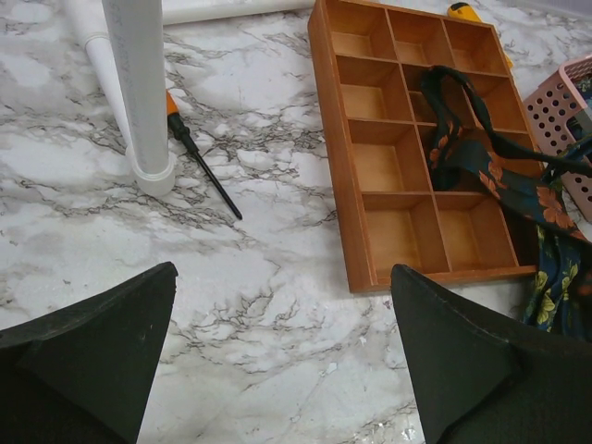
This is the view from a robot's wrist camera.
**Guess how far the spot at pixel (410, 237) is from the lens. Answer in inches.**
15.9

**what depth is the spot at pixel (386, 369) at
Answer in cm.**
35.1

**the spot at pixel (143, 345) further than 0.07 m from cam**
yes

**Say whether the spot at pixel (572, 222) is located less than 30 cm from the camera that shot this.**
no

